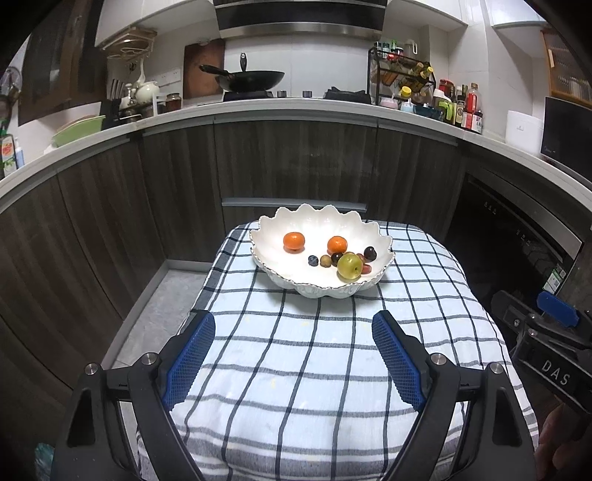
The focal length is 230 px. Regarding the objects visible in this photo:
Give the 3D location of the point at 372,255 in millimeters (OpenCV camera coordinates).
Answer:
(160, 6, 447)

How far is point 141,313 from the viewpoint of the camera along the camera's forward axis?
2.894 ft

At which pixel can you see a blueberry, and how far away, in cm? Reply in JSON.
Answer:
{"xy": [313, 260], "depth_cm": 44.9}

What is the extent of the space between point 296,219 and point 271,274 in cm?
21.9

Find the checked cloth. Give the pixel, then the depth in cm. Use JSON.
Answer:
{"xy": [333, 370], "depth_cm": 27.7}

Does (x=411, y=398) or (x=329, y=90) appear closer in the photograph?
(x=411, y=398)

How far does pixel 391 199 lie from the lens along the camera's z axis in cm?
82.4

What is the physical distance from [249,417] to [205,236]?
0.892m

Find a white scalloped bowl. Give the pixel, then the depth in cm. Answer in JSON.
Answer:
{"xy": [296, 226], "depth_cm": 53.4}

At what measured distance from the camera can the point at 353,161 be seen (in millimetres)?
753

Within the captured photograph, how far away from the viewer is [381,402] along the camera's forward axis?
23.0cm

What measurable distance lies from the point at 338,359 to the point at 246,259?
27.9 centimetres

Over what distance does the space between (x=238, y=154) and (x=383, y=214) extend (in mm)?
610

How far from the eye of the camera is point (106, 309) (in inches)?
24.83

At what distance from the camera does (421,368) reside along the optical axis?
0.066 m

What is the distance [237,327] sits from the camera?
333 mm

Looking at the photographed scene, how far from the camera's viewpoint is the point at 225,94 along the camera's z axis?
0.800m

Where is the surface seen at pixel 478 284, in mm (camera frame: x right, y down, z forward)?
(670, 118, 615)

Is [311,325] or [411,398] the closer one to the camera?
[411,398]

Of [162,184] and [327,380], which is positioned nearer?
[327,380]

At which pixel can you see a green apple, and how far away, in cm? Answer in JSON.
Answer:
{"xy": [349, 265], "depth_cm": 40.1}
